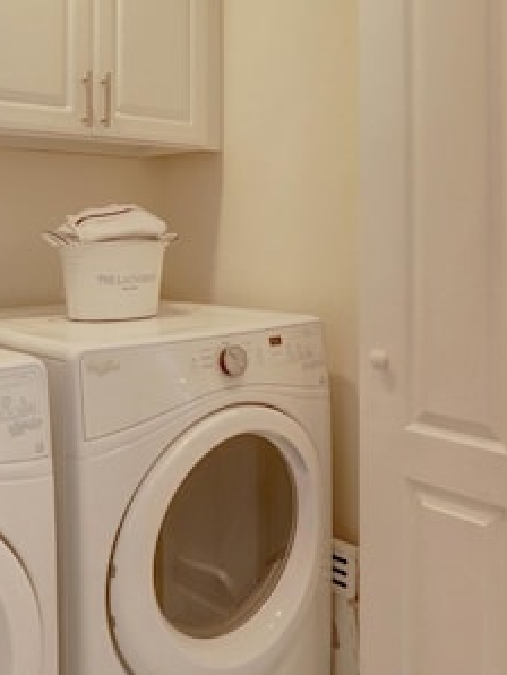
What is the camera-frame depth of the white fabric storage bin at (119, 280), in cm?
156.7
